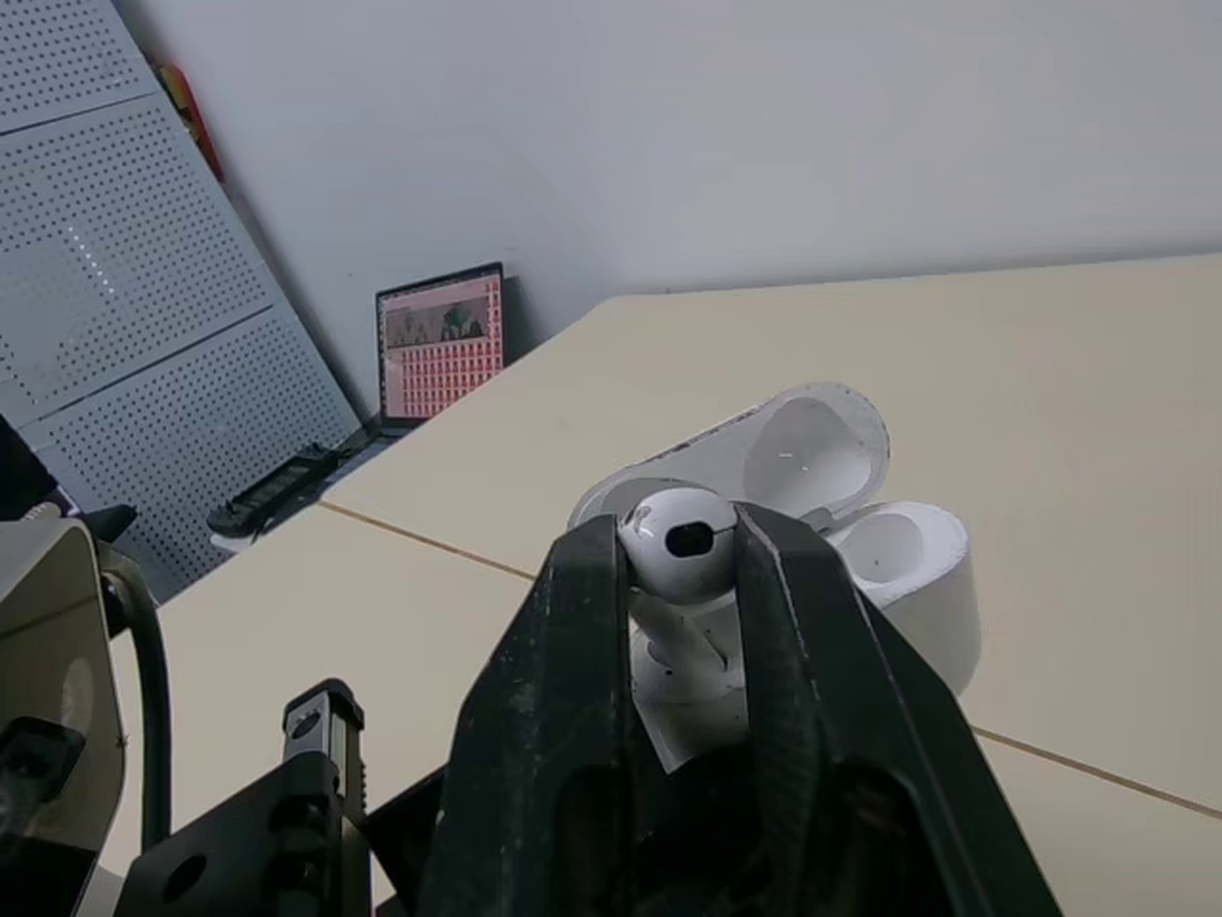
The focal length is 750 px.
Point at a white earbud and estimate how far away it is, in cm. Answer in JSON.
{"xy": [676, 537], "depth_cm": 9.5}
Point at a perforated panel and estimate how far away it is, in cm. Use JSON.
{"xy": [115, 287], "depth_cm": 110.2}
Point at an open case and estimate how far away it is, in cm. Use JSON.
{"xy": [898, 574], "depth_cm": 10.9}
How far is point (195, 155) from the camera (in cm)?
116.2
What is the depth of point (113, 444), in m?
1.12
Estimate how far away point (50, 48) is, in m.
1.03
